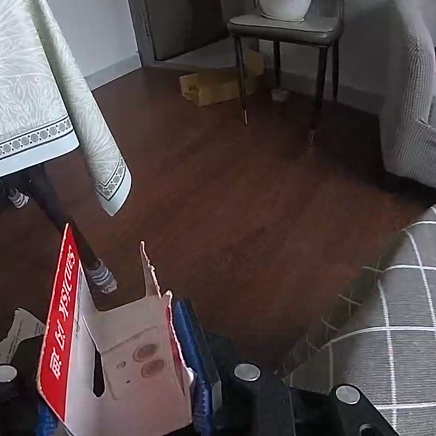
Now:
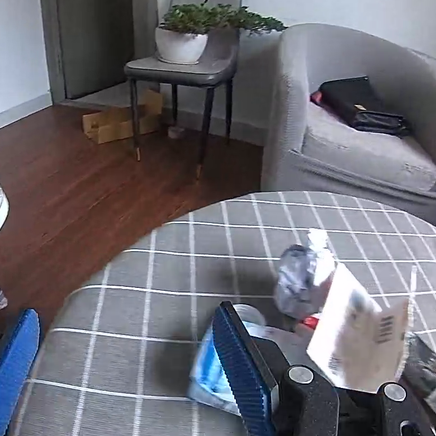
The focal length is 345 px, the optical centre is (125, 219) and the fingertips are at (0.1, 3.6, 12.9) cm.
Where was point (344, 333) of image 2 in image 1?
out of view
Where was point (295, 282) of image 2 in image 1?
out of view
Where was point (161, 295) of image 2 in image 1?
out of view
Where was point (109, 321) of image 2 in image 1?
[407, 383]
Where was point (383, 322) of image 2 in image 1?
out of view
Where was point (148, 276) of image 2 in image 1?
[430, 307]
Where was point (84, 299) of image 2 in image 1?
[371, 353]
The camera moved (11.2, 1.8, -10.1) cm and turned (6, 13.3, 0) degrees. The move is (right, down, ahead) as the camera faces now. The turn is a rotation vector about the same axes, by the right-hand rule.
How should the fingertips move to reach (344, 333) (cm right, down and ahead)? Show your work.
Match in image 1: out of view, so can't triangulate
Depth by eye ≈ 15.3 cm
Right of the camera ≈ 12.0 cm
Down from the camera ≈ 6.3 cm
From the fingertips = (right, down, depth) - fingertips = (12.0, 6.3, 15.3) - (0.1, 3.6, 12.9) = (11.9, 2.7, 2.4) cm
Would the fingertips close on that exact spot? no
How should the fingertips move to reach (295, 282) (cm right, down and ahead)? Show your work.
Match in image 1: out of view, so can't triangulate
Depth by eye ≈ 19.2 cm
Right of the camera ≈ 10.6 cm
Down from the camera ≈ 3.9 cm
From the fingertips = (right, down, depth) - fingertips = (10.6, 3.9, 19.2) - (0.1, 3.6, 12.9) = (10.5, 0.3, 6.3) cm
Would the fingertips close on that exact spot? no
